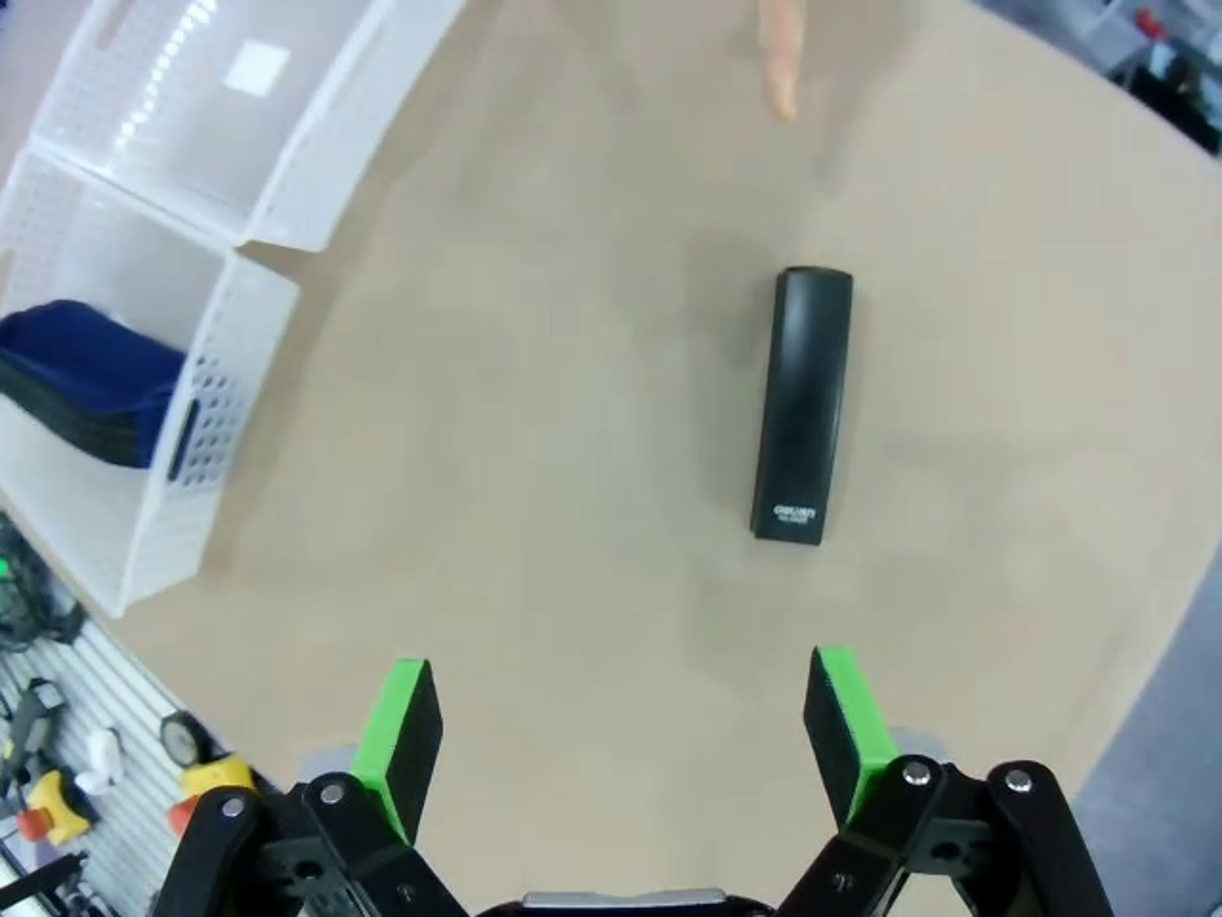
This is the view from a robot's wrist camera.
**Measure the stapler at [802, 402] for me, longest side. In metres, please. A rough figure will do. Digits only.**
0.11

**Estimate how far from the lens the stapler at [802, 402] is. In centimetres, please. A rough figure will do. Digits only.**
26

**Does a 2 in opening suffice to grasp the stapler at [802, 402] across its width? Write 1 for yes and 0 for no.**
1

